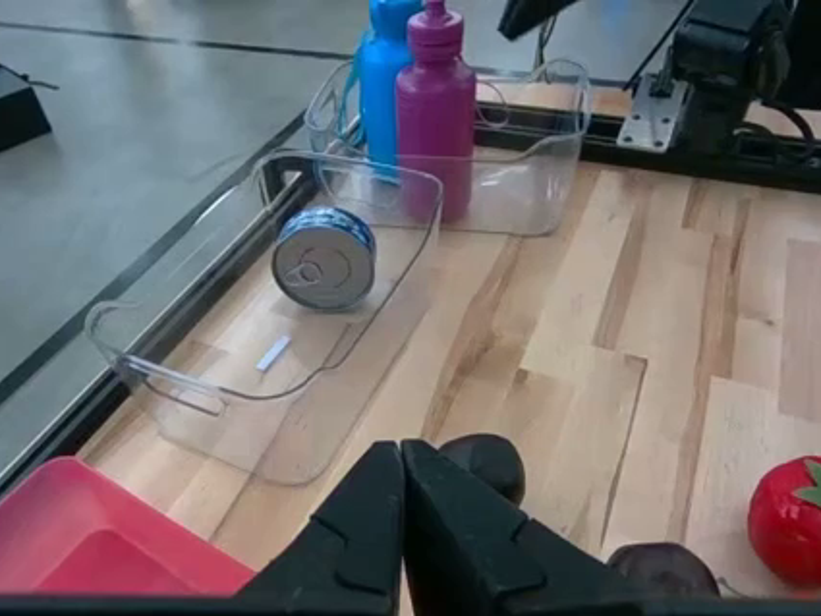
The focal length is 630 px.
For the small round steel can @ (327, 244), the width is 3.2 in.
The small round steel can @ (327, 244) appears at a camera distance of 19.6 in.
